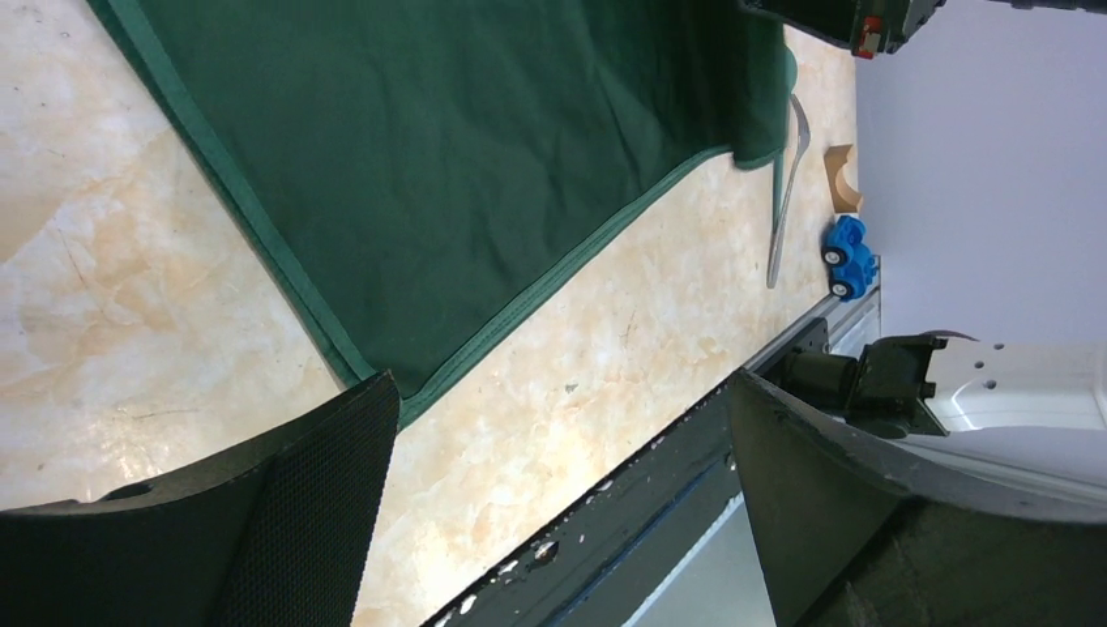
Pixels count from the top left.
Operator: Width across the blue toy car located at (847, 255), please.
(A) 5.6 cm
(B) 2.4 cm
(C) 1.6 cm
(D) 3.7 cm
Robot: (A) 5.6 cm
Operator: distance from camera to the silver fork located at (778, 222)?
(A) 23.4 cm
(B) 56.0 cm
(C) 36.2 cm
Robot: (B) 56.0 cm
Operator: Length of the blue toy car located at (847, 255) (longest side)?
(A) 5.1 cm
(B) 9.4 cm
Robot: (B) 9.4 cm
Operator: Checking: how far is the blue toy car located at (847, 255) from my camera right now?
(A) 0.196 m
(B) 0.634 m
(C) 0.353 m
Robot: (B) 0.634 m
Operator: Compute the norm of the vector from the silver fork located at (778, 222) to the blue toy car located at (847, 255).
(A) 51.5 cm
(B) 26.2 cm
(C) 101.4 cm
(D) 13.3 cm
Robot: (D) 13.3 cm
